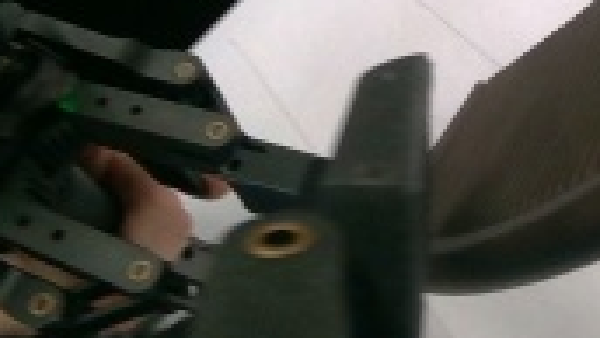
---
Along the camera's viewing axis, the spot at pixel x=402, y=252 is 3.1 inches out.
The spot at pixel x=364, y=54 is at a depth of 16.2 inches.
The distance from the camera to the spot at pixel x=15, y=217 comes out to 8.0 inches.
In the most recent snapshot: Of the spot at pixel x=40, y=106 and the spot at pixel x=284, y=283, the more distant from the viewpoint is the spot at pixel x=40, y=106.
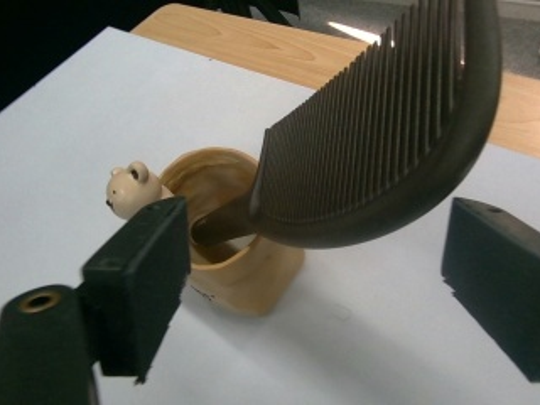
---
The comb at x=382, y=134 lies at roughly 3.2 inches from the camera.
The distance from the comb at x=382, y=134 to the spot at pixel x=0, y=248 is 13.9 inches.
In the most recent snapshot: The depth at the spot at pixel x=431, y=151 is 2.6 inches.
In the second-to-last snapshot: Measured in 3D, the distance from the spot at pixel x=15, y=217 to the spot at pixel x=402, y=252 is 5.8 inches.
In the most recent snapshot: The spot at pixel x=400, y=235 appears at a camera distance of 9.1 inches.
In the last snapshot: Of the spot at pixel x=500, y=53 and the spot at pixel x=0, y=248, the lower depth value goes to the spot at pixel x=500, y=53.
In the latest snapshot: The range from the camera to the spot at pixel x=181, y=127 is 13.7 inches.
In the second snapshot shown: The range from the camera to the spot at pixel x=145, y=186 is 6.8 inches.
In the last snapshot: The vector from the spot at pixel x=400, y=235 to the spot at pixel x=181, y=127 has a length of 8.8 inches.
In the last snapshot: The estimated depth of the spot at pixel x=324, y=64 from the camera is 14.8 inches.
